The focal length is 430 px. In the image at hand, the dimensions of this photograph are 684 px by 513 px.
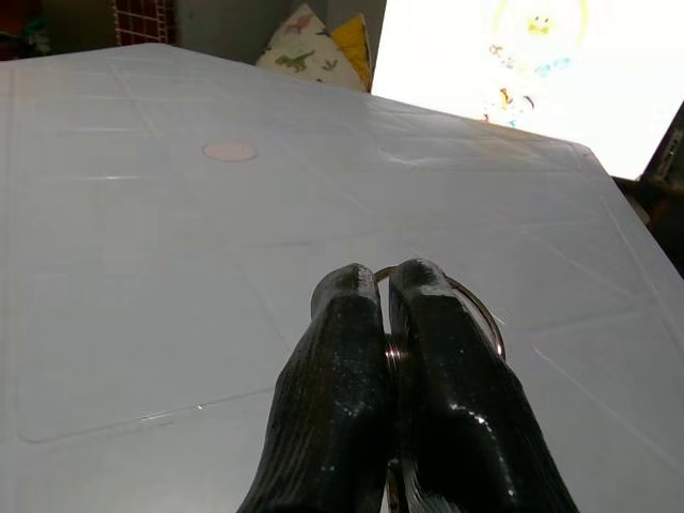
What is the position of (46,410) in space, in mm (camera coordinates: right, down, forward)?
(-107, 58, 155)

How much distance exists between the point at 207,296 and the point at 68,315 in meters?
0.062

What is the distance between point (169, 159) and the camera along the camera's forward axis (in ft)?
1.206

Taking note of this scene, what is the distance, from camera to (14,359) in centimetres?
17.2

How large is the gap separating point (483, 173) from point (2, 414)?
0.434 m

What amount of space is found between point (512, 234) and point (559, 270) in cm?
5.1

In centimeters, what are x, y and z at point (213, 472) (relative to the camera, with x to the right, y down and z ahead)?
(-4.3, 7.5, 14.4)

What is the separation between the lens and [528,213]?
38.5 cm

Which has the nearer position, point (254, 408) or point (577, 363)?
point (254, 408)

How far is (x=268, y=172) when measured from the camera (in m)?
0.373

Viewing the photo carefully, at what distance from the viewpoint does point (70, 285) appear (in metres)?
0.214

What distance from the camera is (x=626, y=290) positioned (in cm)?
29.2

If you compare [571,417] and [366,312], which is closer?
[366,312]

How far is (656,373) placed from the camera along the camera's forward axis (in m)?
0.222

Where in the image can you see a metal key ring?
[487,322]

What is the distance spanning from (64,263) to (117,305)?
49 millimetres

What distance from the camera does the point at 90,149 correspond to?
36.5 centimetres

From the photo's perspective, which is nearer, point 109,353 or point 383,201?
point 109,353
